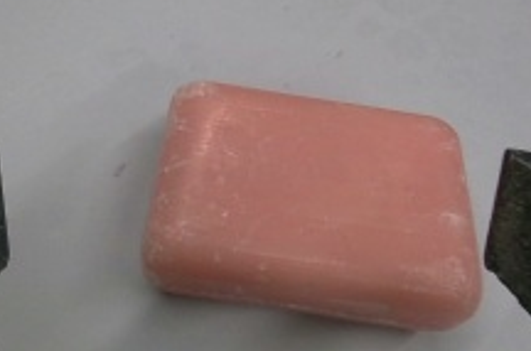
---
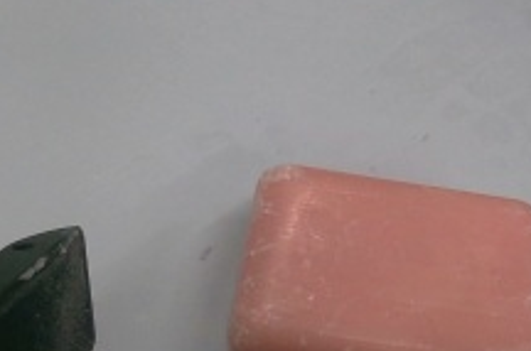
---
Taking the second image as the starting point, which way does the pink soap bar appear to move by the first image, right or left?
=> left
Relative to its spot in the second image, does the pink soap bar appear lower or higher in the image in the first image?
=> higher
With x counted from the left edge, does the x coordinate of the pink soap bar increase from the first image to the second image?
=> yes
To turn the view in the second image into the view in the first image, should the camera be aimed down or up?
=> down
